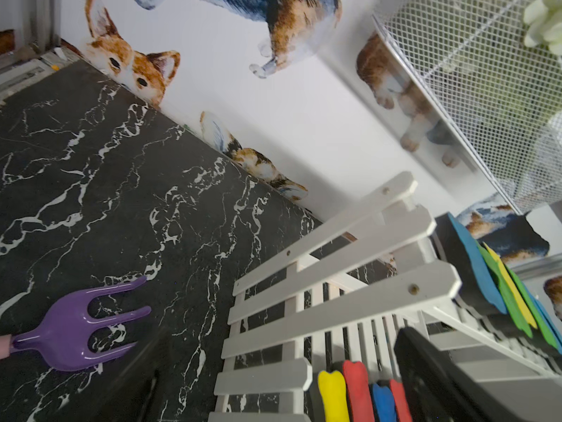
Q: I need to line up with the purple toy rake at (59, 337). How far sideways? Answer in a sentence.
A: Relative to the jaws, the side-to-side position of the purple toy rake at (59, 337) is 0.214 m to the left.
Q: What's the camera depth reading for the purple toy rake at (59, 337)? Answer in a sentence.
A: Measured from the camera, the purple toy rake at (59, 337) is 0.223 m away.
